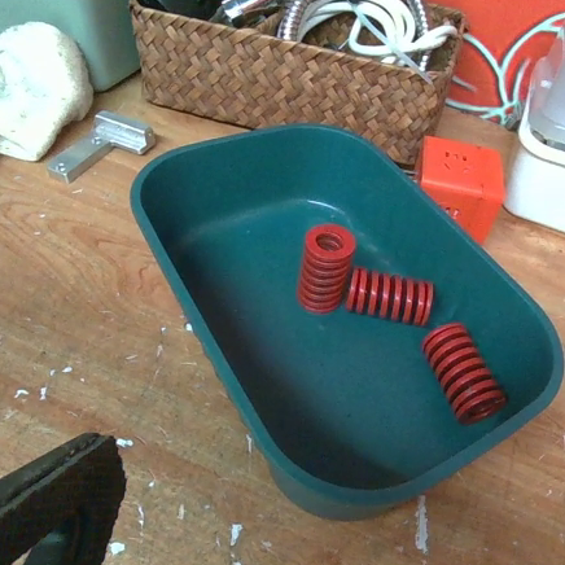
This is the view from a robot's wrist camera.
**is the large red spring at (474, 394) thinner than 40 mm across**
Yes.

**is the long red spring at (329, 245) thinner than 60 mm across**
Yes.

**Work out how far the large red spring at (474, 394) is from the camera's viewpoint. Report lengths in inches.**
10.7 in.

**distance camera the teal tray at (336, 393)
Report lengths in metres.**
0.286 m.

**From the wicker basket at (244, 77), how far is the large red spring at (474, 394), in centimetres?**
30.4 cm.

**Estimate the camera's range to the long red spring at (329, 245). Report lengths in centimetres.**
30.5 cm.

